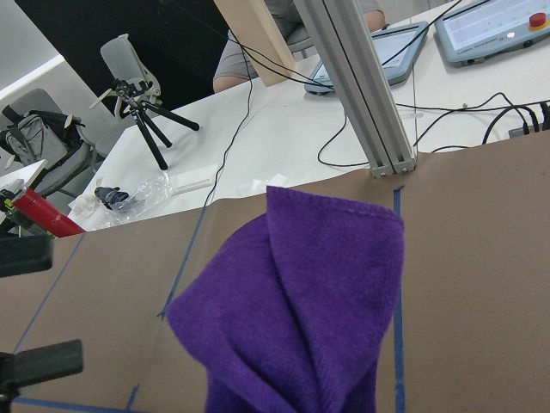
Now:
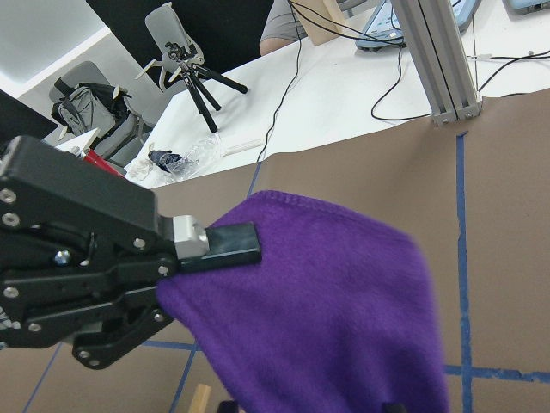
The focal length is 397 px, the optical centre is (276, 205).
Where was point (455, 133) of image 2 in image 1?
[393, 187]
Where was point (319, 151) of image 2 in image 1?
[263, 199]
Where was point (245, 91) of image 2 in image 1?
[197, 128]
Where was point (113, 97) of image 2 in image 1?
[65, 126]
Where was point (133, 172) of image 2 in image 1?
[78, 209]
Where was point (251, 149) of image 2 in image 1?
[200, 189]
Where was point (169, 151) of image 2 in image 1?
[117, 188]
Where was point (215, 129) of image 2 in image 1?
[165, 167]
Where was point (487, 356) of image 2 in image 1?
out of view
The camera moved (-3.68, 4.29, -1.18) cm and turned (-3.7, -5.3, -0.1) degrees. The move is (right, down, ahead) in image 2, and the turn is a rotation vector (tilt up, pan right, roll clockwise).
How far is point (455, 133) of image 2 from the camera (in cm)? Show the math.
In image 1: (393, 187)
Lens distortion: small
Corrected for the turn = (393, 187) rotated by (3.7, 5.3, 0.1) degrees = (435, 160)
Disparity in y = 160 - 133 = 27 px
Pixels from centre = 160 - 205 = -45 px
Depth = (focal length * move down - pixels from centre * move ahead) / disparity = (397 * 4.29 - (-45) * (-1.18)) / 27 = (1703.13 - 53.1) / 27 = 1650.03 / 27 = 61.1 cm
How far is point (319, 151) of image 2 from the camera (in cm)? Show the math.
In image 1: (263, 199)
Lens distortion: small
Corrected for the turn = (263, 199) rotated by (3.7, 5.3, 0.1) degrees = (300, 173)
Disparity in y = 173 - 151 = 22 px
Pixels from centre = 173 - 205 = -32 px
Depth = (focal length * move down - pixels from centre * move ahead) / disparity = (397 * 4.29 - (-32) * (-1.18)) / 22 = (1703.13 - 37.76) / 22 = 1665.37 / 22 = 75.7 cm
